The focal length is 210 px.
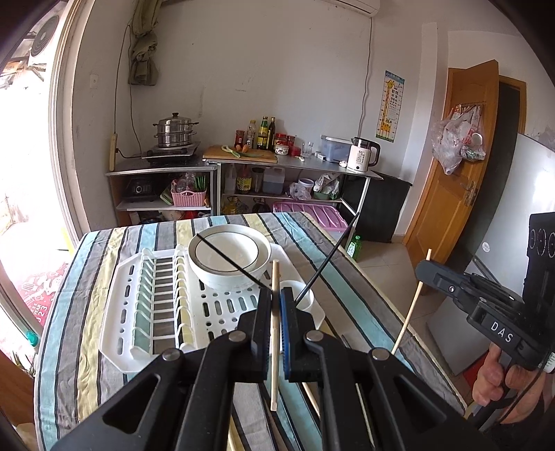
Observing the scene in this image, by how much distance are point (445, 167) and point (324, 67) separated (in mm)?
1172

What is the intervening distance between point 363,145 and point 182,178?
117.4 cm

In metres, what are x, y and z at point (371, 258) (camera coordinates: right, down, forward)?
(0.858, 0.181, 1.746)

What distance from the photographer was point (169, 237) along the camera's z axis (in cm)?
50.4

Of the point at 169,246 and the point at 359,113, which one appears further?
the point at 359,113

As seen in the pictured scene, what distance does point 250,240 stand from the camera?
415 mm

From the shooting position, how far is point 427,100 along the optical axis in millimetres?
1252

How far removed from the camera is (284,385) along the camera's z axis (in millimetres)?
253

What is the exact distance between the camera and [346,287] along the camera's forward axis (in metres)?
0.44

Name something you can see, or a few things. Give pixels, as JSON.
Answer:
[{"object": "wooden chopstick", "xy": [275, 333]}]

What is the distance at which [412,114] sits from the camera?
1.48 meters

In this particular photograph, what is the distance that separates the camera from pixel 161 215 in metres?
1.45

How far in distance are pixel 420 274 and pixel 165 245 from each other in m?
0.51

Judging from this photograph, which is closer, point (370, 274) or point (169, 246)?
point (169, 246)

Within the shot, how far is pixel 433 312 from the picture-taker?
4.069 feet

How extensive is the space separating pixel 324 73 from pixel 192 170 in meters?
1.25

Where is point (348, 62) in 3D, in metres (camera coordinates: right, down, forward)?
(0.596, -1.417, 1.205)

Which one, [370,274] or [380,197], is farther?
[380,197]
